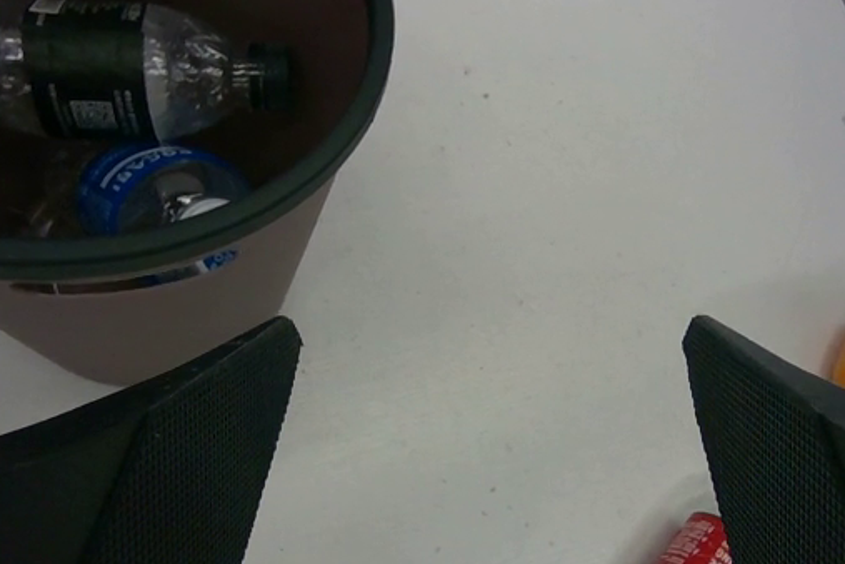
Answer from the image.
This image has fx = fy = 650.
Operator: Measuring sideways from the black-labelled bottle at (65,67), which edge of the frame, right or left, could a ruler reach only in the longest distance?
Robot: Right
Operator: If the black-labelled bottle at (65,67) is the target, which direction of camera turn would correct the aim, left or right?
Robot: Left
